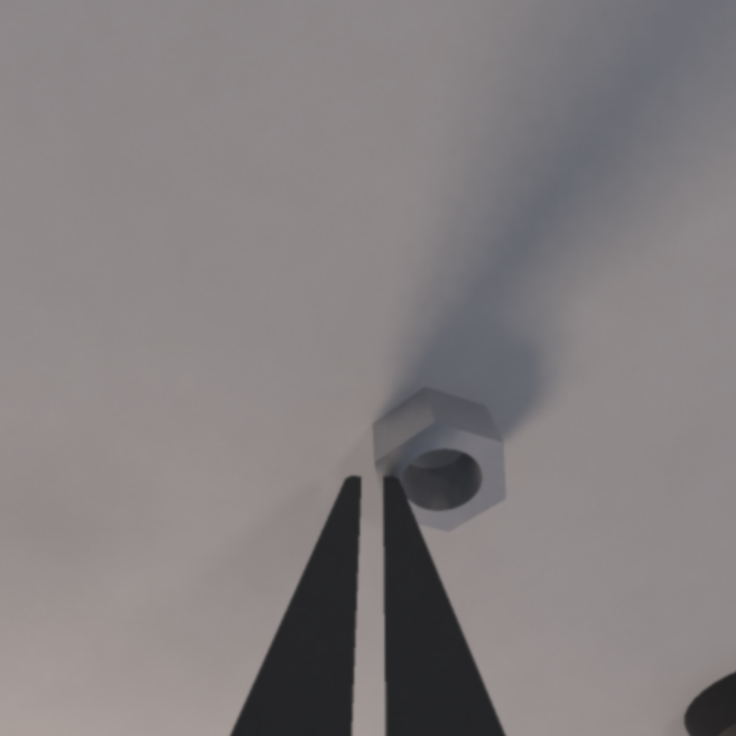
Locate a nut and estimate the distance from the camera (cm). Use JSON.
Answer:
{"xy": [453, 481], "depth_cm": 15.6}

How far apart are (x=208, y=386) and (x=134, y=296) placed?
0.113 ft

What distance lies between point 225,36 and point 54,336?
0.097 meters

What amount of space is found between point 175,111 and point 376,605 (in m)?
0.194

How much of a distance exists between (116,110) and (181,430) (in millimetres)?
94

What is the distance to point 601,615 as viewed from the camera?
0.206m

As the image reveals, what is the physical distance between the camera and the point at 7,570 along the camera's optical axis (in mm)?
185

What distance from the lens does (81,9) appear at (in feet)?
0.333

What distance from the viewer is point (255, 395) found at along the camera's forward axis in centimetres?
14.9

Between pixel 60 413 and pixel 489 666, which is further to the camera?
pixel 489 666

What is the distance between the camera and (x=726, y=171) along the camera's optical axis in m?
0.120

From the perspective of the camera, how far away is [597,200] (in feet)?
0.402

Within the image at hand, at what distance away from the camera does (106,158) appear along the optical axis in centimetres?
11.6

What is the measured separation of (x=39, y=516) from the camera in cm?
17.2

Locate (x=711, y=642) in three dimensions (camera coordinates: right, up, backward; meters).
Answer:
(0.162, -0.130, -0.217)

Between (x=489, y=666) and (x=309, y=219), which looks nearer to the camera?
(x=309, y=219)

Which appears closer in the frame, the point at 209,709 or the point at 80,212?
the point at 80,212

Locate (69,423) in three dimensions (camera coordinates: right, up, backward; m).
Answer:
(-0.099, -0.018, -0.153)
